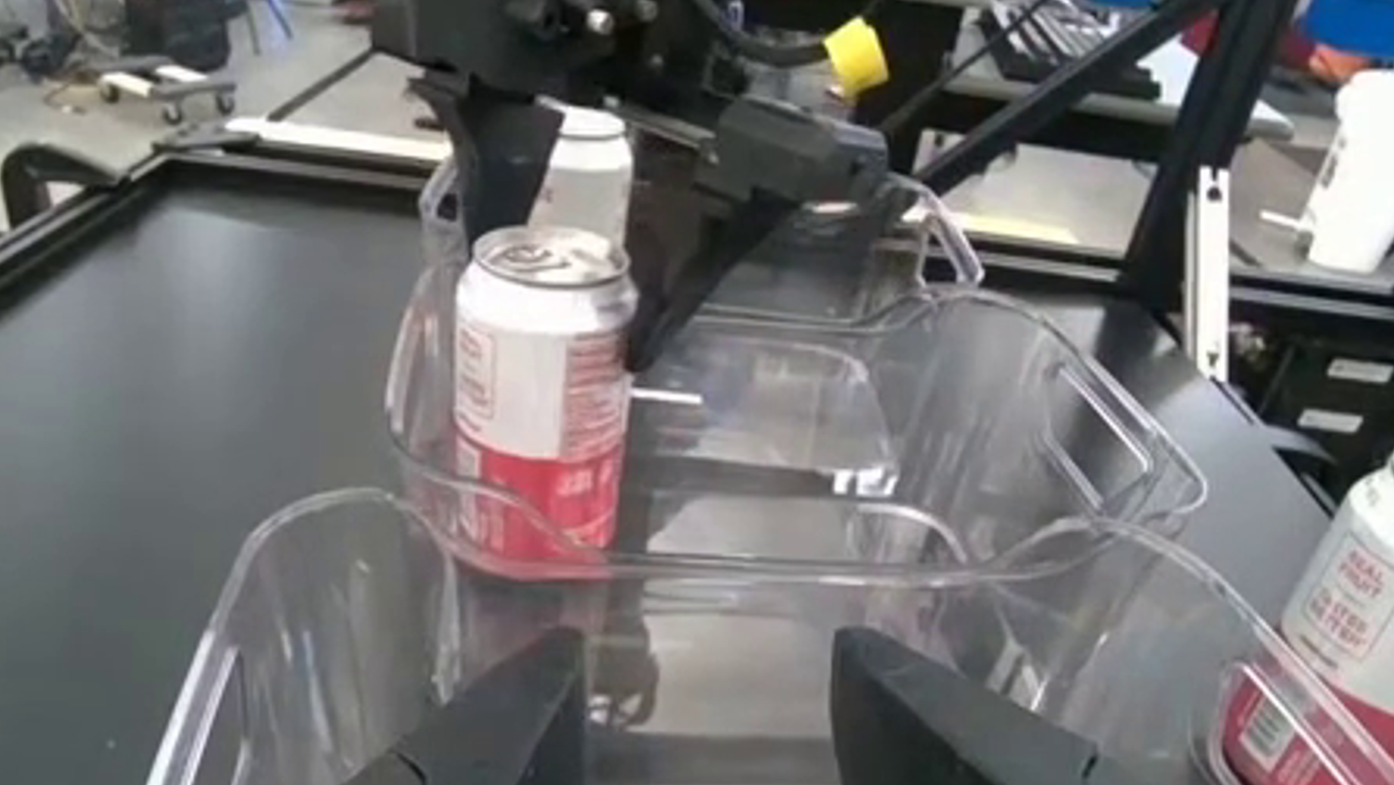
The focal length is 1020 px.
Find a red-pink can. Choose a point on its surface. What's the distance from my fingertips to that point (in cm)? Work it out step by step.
Where the fingertips would meet: pixel (721, 682), depth ~ 11.0 cm
Red-pink can: pixel (545, 304), depth ~ 34.3 cm
Forward = object depth - fingertip depth = 34.3 - 11.0 = 23.3 cm
Right of the fingertips ~ -3.8 cm
Down from the fingertips ~ -8.7 cm
Distance = sqrt(forward**2 + right**2 + down**2) = sqrt(23.3**2 + (-3.8)**2 + (-8.7)**2) = 25.2 cm
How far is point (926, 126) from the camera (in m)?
1.133
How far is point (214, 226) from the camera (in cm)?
70.7
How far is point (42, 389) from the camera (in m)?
0.505
